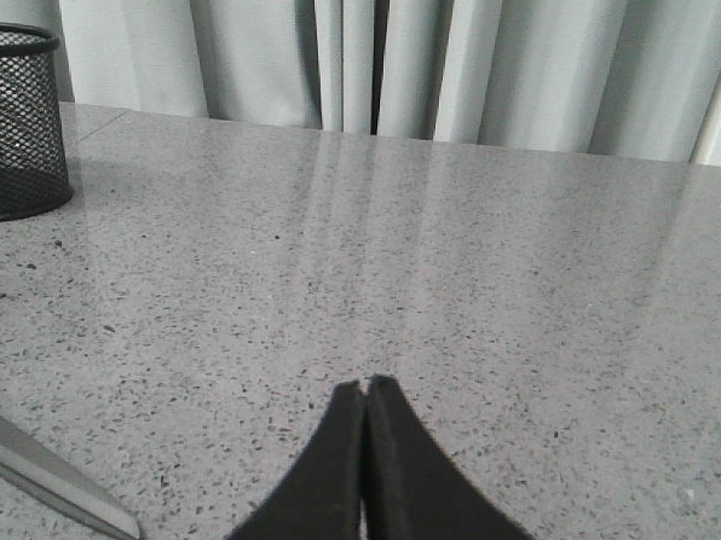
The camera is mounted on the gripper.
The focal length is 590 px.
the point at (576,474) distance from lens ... 21.0 centimeters.
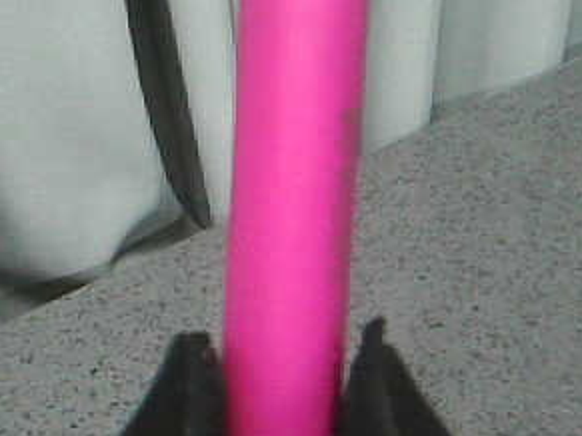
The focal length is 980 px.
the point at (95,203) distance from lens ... 45.5 centimeters.
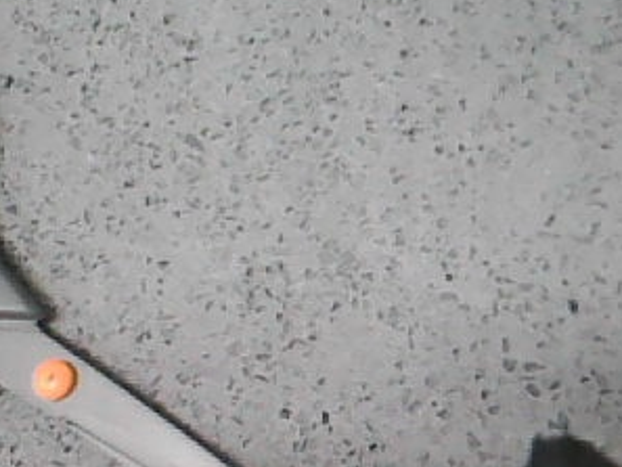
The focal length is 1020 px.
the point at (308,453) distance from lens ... 22.6 centimeters.
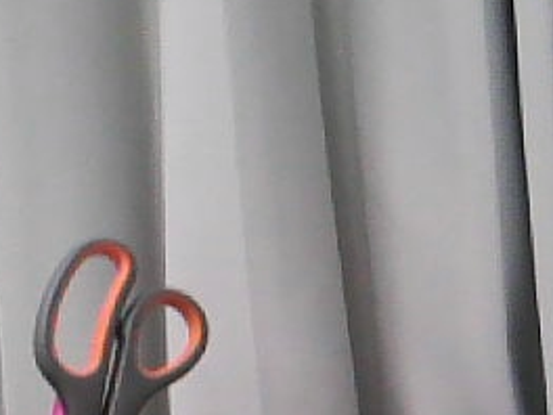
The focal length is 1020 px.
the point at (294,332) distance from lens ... 62.0 centimeters.
